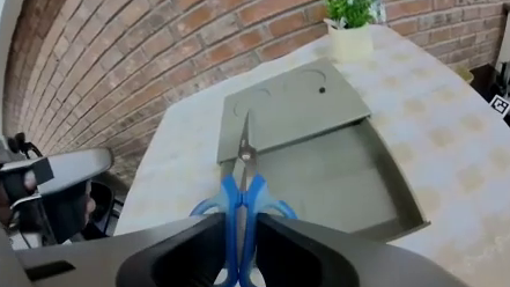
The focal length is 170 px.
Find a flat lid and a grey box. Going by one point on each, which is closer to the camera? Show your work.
Flat lid: at (289, 109), depth ≈ 27.9 cm
Grey box: at (353, 178), depth ≈ 20.5 cm
Depths: 20.5 < 27.9
Answer: grey box
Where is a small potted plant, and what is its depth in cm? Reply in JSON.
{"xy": [352, 16], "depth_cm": 30.0}
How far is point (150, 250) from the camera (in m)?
0.056
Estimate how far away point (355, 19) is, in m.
0.297
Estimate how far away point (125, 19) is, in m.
0.408
